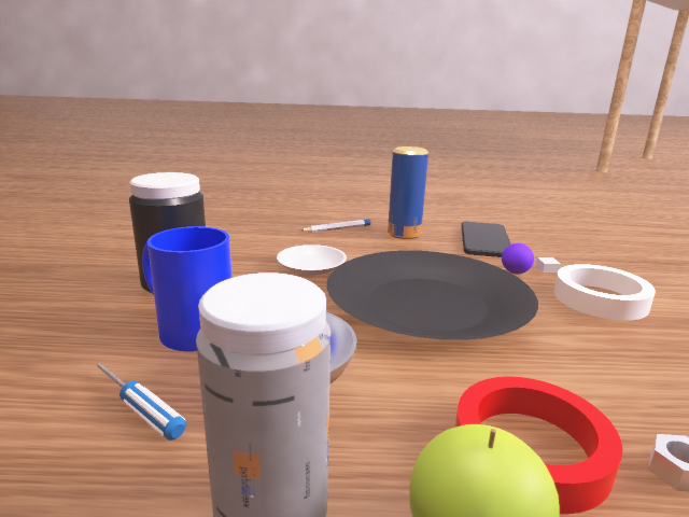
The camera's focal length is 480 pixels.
Which sits in front relative to the camera, the phone at (484, 238) or the jar at (266, 395)?
the jar
distance camera the can at (407, 192)
Give it in cm.
71.2 centimetres
Depth comparison between the surface at (265, 256) and the surface at (494, 226): which is farther?
the surface at (494, 226)
Give the depth of the surface at (231, 390) relative to the camera. Give it in cm.
21.2 centimetres
What's the depth to the surface at (517, 488)? Give it in cm.
22.2 centimetres
What is the depth value of the surface at (227, 274)? Give it in cm.
43.8 centimetres
Of the two, the surface at (281, 121) and the surface at (594, 281), which is closest to the camera?
the surface at (594, 281)
